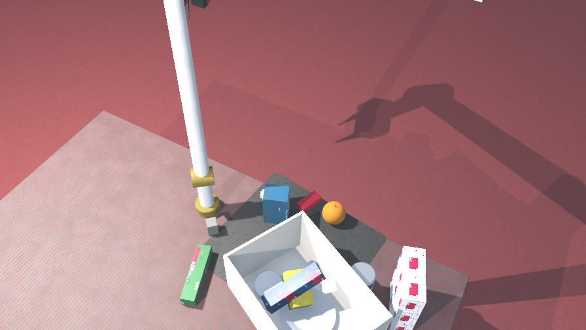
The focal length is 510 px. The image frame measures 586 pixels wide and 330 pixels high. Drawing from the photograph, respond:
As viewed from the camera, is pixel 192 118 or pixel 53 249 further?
pixel 53 249

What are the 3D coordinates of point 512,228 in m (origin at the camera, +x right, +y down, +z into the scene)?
(1.040, 0.299, 2.409)

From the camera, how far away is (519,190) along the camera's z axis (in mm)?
2557

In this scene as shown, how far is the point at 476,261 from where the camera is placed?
7.509ft

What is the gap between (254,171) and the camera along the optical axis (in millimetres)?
2595

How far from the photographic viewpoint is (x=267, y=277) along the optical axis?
1.452 meters

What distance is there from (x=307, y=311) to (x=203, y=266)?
325 millimetres

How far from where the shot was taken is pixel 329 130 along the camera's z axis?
2.793m

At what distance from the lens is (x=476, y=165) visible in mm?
2654

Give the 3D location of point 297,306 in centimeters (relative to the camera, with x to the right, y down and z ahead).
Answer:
(1.2, 38.4, 138.3)

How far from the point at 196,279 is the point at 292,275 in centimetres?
27.6

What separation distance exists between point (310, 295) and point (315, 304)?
41 mm

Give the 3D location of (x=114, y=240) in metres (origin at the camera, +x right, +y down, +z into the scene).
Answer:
(-0.550, 0.232, 1.563)

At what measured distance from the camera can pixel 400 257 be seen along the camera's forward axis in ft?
4.471

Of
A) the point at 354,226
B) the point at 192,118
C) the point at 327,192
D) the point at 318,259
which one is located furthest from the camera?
the point at 327,192

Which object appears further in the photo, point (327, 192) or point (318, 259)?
point (327, 192)

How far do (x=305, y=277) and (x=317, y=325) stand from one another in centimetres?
14.2

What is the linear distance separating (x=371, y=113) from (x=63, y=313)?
1962mm

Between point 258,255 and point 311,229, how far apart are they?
0.171 meters

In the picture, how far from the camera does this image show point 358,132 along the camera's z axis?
9.150 feet

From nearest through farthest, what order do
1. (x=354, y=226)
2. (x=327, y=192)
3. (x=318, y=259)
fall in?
(x=318, y=259), (x=354, y=226), (x=327, y=192)

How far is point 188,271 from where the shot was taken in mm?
1502

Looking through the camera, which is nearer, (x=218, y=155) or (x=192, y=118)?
(x=192, y=118)
